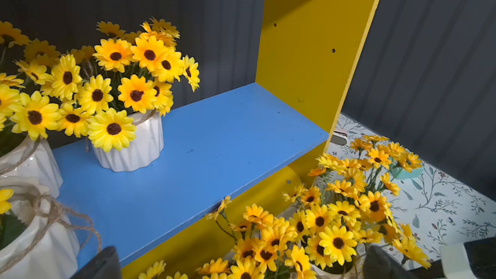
Quick one: lateral offset from the jaws to the small white ribbed sunflower pot at pixel (39, 165) (cm)? No need to be exact. left 21 cm
Advance the TCP 7 cm along its approach direction: would it remain short of the small white ribbed sunflower pot at pixel (39, 165)? yep
